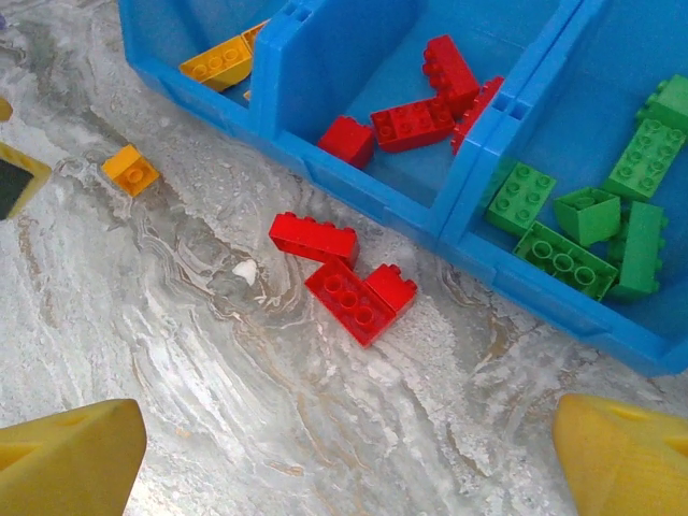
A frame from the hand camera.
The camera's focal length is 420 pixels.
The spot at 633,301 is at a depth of 279mm.
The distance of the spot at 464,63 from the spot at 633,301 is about 220mm.
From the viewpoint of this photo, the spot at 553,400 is 281mm away.
